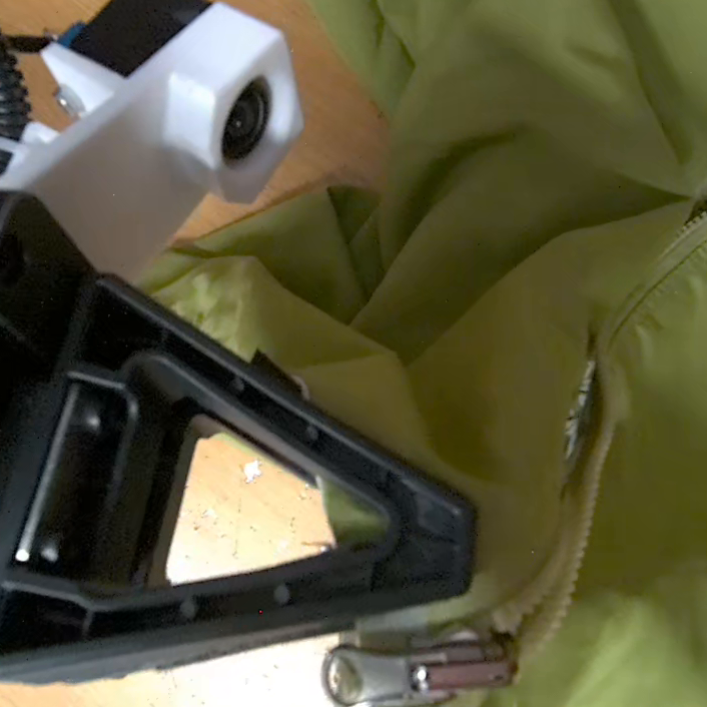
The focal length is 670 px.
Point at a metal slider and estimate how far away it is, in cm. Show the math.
Pixel: (370, 679)
Endpoints: (322, 681), (516, 668)
Apparent span = √((516 - 322)² + (681 - 668)²) = 194 px
Actual span ≈ 3.2 cm
Depth = focal length · actual span / apparent span = 670 · 3.2 / 194 = 11.1 cm
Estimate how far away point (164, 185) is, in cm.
15.9
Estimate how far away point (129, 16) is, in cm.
15.5
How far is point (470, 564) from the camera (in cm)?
11.1
